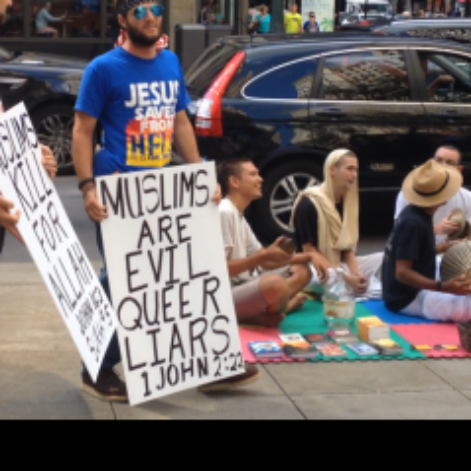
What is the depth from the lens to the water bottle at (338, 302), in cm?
648.0
